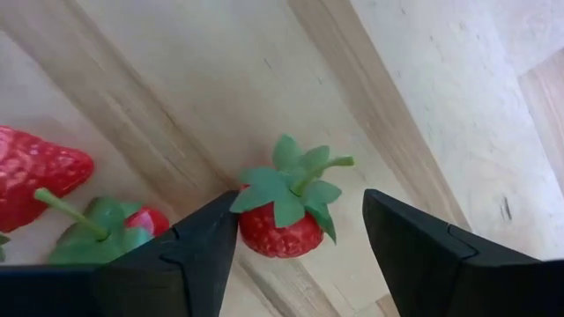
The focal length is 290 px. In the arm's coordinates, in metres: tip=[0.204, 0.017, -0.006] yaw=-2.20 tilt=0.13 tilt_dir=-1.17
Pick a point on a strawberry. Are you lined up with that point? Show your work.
Strawberry: at (282, 221)
Spot straight below the gripper: (308, 207)
Gap right in the picture: about -0.010 m
Gap up in the picture: about -0.001 m
Picture right, in the arm's axes = (cos(yaw), sin(yaw)) = (cos(-2.20), sin(-2.20)) = (-0.589, -0.808)
Picture up, in the arm's axes = (-sin(yaw), cos(yaw)) = (0.808, -0.589)
Move = gap right * picture right + gap up * picture up = -0.010 * (-0.589, -0.808) + (-0.001) * (0.808, -0.589) = (0.005, 0.009) m
New position = tip + move = (0.204, 0.017) + (0.005, 0.009) = (0.209, 0.026) m
Length of the move = sqrt(0.005^2 + 0.009^2) = 0.010 m
Lined up (within 0.02 m)? 0.010 < 0.02, so yes
